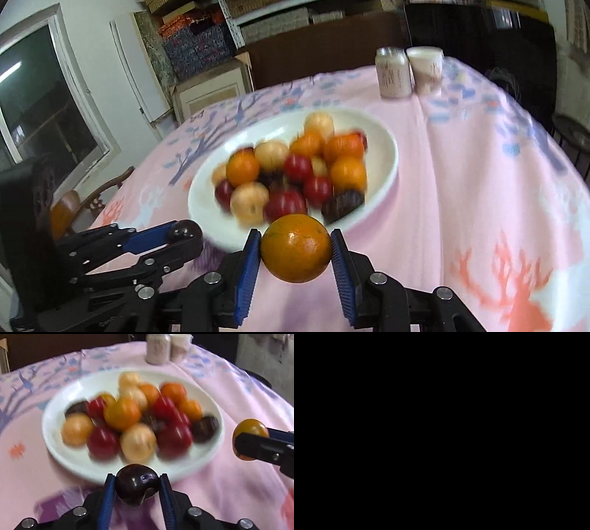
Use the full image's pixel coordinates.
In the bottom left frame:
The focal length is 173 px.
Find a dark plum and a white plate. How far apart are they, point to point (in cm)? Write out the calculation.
Dark plum: pixel (136, 488), depth ≈ 10.9 cm
White plate: pixel (54, 431), depth ≈ 20.8 cm
Difference across the image ≈ 11.4 cm
Depth difference = 20.8 - 10.9 = 9.9 cm
Straight-line distance = √(difference across the image² + depth difference²) = √(11.4² + 9.9²) = 15.1 cm
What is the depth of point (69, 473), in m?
0.20
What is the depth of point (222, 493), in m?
0.17
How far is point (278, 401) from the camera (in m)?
0.31
